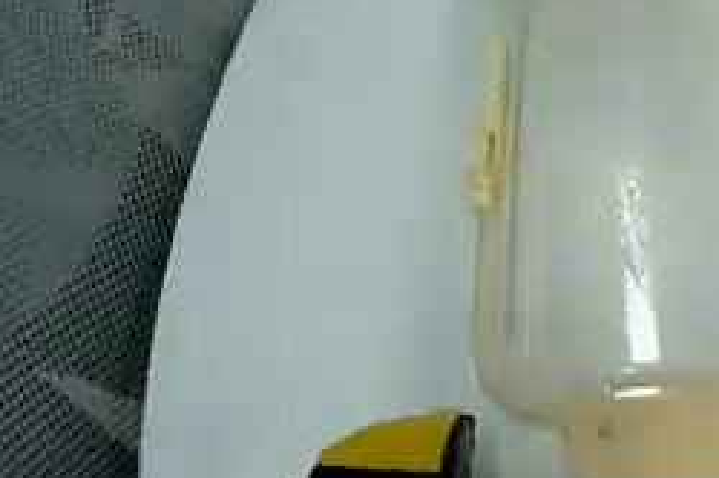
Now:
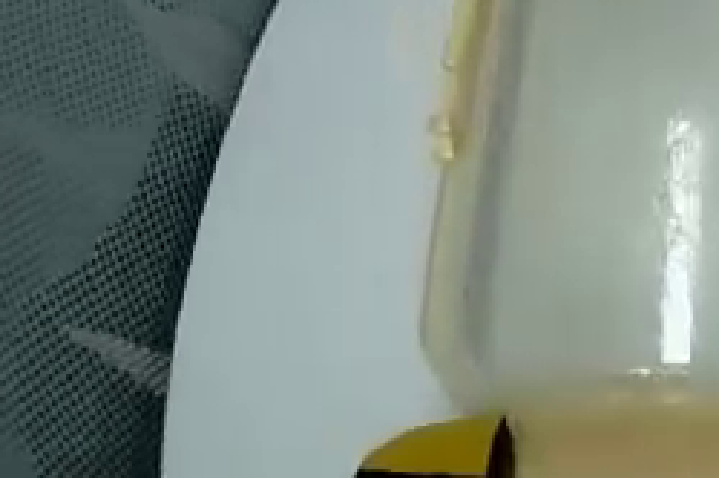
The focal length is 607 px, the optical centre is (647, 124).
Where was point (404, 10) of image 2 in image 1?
[362, 47]
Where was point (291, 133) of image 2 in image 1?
[258, 169]
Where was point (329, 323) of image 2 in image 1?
[304, 349]
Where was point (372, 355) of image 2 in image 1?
[349, 377]
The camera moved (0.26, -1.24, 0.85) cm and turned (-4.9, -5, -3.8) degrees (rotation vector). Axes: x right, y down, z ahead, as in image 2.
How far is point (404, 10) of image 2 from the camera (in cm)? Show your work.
Match in image 1: (362, 47)
Lens distortion: too large to triangulate
Depth ~ 21.5 cm
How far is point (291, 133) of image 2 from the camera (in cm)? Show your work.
Match in image 1: (258, 169)
Lens distortion: too large to triangulate
Depth ~ 18.9 cm
